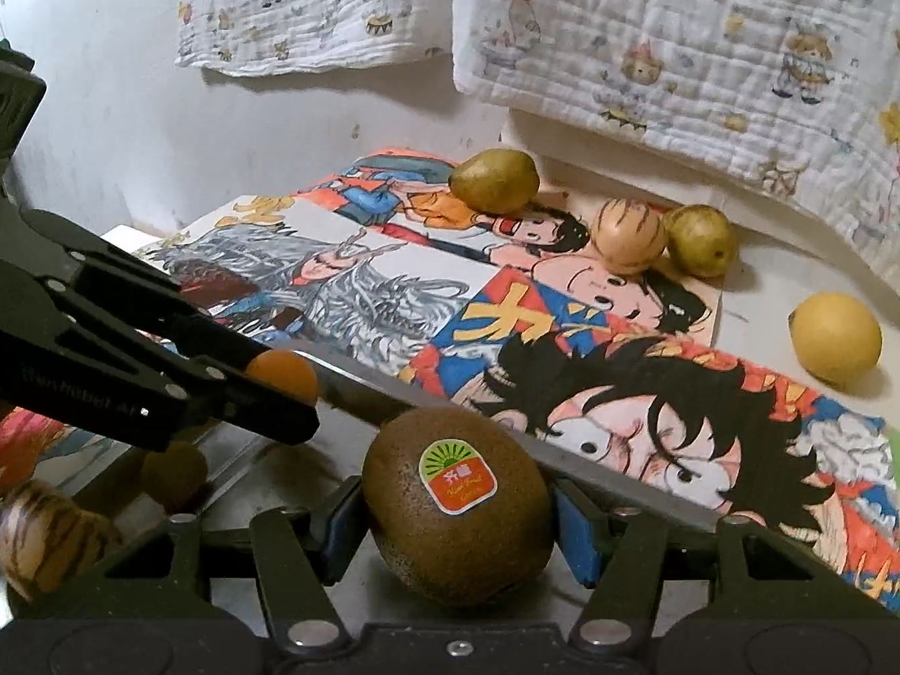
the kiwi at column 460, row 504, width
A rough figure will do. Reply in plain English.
I'd put it at 2 inches.
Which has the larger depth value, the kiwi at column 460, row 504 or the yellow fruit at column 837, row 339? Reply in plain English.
The yellow fruit is the farther one.
